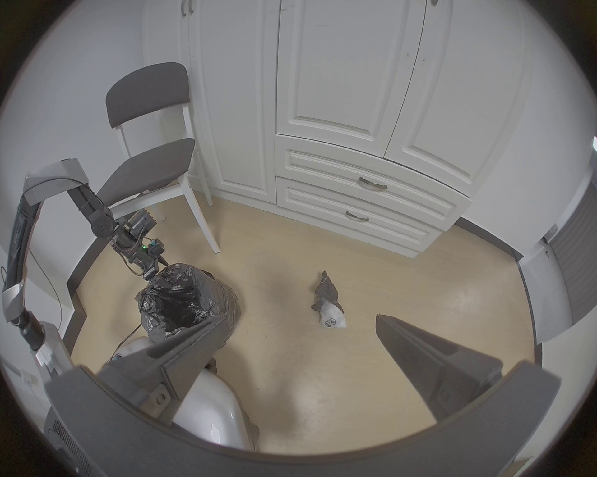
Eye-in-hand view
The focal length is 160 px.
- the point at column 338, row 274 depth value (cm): 70.5
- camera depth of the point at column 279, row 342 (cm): 51.5
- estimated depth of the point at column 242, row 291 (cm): 62.3
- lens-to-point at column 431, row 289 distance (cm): 67.1
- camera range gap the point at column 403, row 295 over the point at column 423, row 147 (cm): 25.3
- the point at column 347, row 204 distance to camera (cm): 67.9
